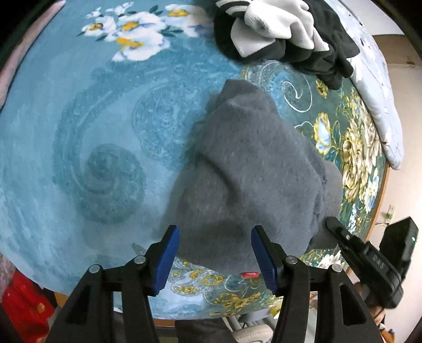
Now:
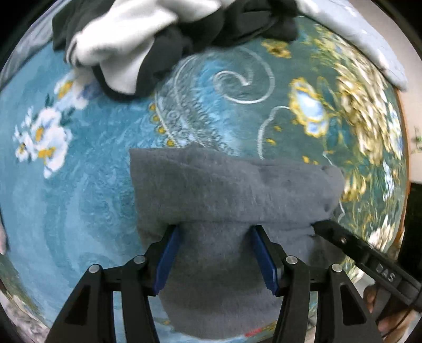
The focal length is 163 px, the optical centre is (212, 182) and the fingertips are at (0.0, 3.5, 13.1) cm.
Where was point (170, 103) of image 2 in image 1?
[255, 78]
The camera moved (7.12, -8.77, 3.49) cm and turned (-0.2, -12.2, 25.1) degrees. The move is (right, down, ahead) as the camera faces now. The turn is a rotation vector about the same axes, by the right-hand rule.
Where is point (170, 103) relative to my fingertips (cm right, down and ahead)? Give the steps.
Match in image 1: (255, 78)
Lens distortion: large, but it has little effect on this depth
Corrected for the turn = (255, 78) rotated by (0.2, 12.2, -25.1) degrees = (241, 55)
Shift in x = 241 - 170 = 71 px
Pixels from centre = 241 - 212 = 29 px
Depth = (focal length * move right - pixels from centre * move ahead) / shift = (163 * 7.12 - 29 * 3.49) / 71 = (1160.56 - 101.21) / 71 = 1059.35 / 71 = 14.9 cm
Right of the camera ~ -4.3 cm
Down from the camera ~ -8.2 cm
From the fingertips = (right, down, depth) - fingertips = (-4.3, -8.2, 14.9) - (0.0, 3.5, 13.1) = (-4.3, -11.7, 1.8) cm
Between the fingers? no
